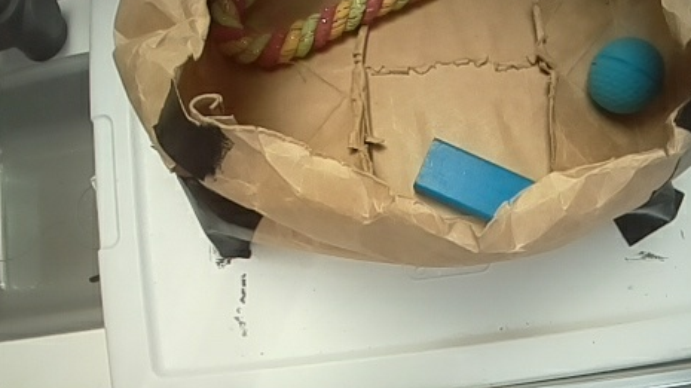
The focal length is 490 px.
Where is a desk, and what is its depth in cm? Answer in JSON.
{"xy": [439, 329], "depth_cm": 28.0}
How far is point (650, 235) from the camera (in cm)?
28.1
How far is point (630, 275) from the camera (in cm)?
28.0
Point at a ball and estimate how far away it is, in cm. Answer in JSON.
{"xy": [626, 72], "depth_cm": 25.2}
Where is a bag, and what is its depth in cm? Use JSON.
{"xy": [158, 31], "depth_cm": 19.1}
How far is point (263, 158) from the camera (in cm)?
16.2
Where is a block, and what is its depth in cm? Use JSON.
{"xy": [470, 182], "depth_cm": 27.0}
